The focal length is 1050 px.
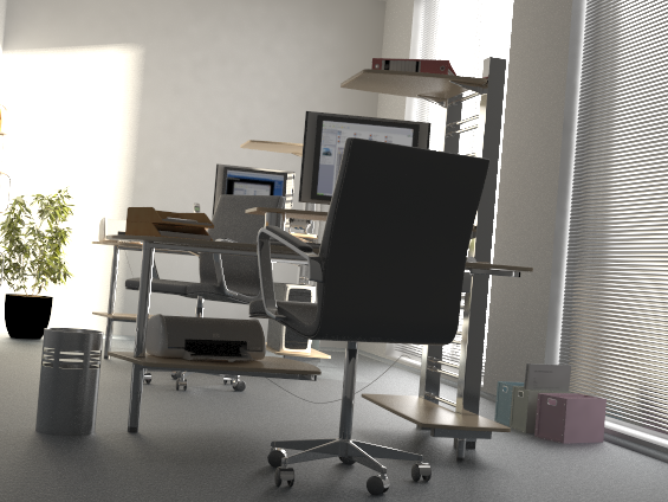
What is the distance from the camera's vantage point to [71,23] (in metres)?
8.32

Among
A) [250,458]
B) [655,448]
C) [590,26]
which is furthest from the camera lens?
[590,26]

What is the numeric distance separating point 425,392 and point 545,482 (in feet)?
3.65

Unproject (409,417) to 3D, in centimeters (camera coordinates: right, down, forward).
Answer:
(29, 62, 393)

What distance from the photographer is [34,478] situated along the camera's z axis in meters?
3.05

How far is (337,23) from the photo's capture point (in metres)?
8.83

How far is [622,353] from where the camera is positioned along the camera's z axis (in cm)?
475

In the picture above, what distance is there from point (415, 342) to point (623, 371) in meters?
1.82

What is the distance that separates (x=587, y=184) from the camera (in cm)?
524

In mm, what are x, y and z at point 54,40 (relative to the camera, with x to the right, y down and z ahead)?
(-2154, -1625, 8283)

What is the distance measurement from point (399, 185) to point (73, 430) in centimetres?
157

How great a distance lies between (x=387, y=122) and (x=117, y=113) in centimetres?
453

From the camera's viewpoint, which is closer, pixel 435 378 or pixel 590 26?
pixel 435 378

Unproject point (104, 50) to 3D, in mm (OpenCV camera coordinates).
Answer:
(-1794, -1573, 8370)

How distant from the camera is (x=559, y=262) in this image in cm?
540

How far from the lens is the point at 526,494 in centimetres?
331

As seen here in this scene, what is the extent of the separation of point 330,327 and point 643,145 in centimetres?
228

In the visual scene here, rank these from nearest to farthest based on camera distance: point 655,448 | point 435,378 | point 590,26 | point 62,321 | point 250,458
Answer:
point 250,458, point 655,448, point 435,378, point 590,26, point 62,321

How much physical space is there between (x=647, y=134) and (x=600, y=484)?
183 centimetres

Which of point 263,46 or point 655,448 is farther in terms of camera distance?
point 263,46

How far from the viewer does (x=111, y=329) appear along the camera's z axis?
6687 mm

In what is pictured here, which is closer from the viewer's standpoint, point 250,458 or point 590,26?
point 250,458

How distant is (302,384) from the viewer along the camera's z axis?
19.9ft
